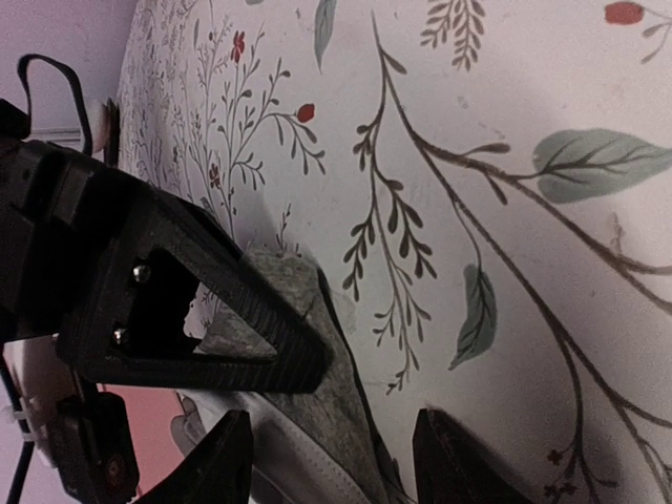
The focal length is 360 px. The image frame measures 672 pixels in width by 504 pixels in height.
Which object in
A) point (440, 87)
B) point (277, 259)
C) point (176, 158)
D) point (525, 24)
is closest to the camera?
point (525, 24)

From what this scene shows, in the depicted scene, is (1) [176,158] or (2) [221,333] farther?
(1) [176,158]

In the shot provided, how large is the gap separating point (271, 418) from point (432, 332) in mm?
58

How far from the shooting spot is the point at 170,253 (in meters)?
0.10

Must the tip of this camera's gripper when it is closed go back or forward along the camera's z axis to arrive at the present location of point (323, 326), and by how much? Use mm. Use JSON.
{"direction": "forward", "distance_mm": 22}

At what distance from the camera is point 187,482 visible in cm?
5.7

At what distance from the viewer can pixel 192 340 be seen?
0.13 meters

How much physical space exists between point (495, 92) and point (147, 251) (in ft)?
0.33

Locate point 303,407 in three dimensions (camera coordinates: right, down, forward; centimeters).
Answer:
(-0.9, 5.1, 10.6)

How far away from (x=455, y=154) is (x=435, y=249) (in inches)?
0.96

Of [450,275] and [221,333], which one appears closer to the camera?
[450,275]

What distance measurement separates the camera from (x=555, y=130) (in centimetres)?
6.1

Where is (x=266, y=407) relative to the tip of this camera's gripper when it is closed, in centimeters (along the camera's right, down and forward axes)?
(-2.2, 0.0, 1.2)

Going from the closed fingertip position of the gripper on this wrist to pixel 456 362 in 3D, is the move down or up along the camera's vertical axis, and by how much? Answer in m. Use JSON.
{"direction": "up", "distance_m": 0.022}

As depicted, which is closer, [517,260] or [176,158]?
[517,260]

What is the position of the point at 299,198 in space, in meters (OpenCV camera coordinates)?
(-0.012, -0.018, 0.131)

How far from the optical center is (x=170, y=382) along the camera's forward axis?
0.321 ft

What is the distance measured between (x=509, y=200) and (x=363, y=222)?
46 millimetres

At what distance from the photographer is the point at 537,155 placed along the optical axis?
0.07 m

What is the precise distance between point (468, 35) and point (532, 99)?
2.3 centimetres

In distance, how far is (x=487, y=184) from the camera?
0.07 metres

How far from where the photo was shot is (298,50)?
0.12 metres

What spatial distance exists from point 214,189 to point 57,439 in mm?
152

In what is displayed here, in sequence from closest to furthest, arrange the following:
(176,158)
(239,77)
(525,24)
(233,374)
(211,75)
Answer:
1. (525,24)
2. (233,374)
3. (239,77)
4. (211,75)
5. (176,158)

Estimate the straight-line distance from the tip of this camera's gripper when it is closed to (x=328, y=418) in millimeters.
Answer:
14

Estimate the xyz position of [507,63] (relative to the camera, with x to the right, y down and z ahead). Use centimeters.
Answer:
(3.9, -4.1, 6.6)

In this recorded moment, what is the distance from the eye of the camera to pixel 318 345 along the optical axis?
10.8 cm
